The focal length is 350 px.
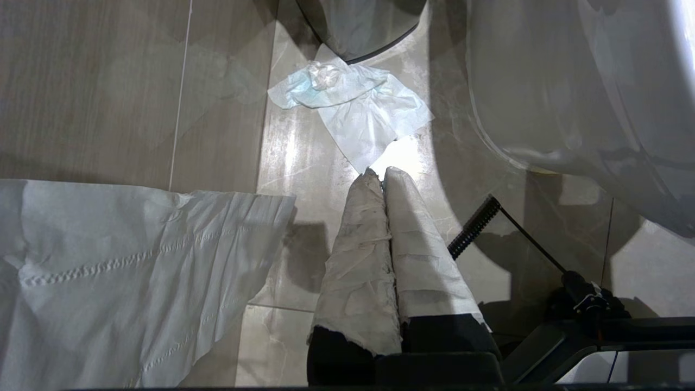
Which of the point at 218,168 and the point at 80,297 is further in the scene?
the point at 218,168

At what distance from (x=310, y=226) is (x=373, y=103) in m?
0.232

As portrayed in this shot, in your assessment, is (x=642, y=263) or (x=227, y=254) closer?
(x=227, y=254)

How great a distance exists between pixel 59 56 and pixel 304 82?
0.418m

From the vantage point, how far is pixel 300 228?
0.601m

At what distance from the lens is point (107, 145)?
0.251 m

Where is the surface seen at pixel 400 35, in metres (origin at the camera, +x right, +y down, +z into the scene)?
(0.089, -0.280, 0.585)

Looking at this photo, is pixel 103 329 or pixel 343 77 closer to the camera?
pixel 103 329

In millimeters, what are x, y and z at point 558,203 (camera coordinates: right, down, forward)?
(370, 1, 612)

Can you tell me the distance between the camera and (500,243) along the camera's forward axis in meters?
0.614

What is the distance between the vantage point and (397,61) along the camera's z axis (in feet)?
1.996

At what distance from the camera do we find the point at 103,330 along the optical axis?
4.27 inches

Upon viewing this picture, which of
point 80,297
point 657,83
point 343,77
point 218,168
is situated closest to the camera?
point 80,297

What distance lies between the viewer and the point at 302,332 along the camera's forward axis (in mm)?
621

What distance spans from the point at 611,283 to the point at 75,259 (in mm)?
758

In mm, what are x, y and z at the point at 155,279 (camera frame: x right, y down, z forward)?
(-73, 29, 133)

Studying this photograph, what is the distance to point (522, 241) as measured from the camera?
61.3cm

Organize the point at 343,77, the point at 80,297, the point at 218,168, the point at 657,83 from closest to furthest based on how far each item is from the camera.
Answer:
the point at 80,297 → the point at 657,83 → the point at 218,168 → the point at 343,77

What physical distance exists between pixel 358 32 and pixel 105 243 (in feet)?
1.602

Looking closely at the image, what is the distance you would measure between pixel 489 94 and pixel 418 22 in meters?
0.180

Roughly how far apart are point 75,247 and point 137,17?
24.2 centimetres

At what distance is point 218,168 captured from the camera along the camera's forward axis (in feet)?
1.440

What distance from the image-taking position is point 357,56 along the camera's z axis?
1.874ft
